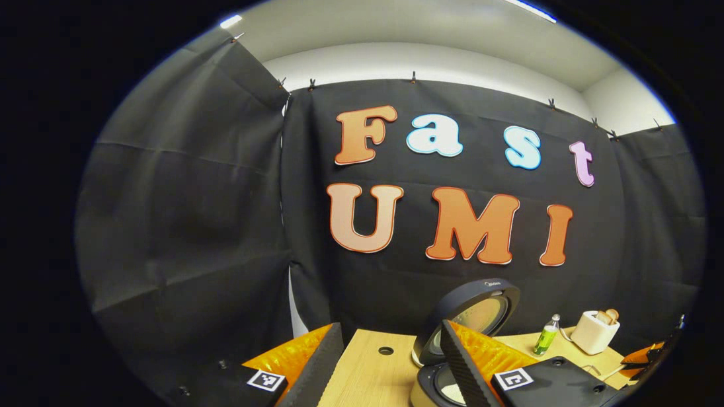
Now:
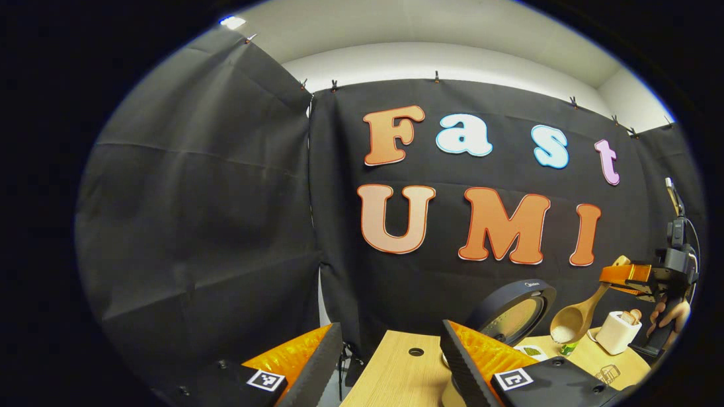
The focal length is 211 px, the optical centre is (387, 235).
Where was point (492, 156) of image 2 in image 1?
[463, 157]
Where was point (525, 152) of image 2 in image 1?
[496, 153]
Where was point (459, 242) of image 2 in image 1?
[426, 241]
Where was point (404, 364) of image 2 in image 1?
[374, 363]
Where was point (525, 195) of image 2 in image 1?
[494, 196]
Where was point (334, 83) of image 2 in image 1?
[312, 82]
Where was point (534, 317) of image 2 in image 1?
[499, 316]
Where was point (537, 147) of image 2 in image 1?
[508, 147]
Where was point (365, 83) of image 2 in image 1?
[342, 83]
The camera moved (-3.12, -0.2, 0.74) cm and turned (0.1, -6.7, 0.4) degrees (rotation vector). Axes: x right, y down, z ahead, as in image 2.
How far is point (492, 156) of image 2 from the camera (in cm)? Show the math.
Match in image 1: (463, 157)
Lens distortion: too large to triangulate
Depth by eye ≈ 71.6 cm
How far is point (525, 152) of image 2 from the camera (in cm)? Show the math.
Match in image 1: (496, 153)
Lens distortion: too large to triangulate
Depth by eye ≈ 67.4 cm
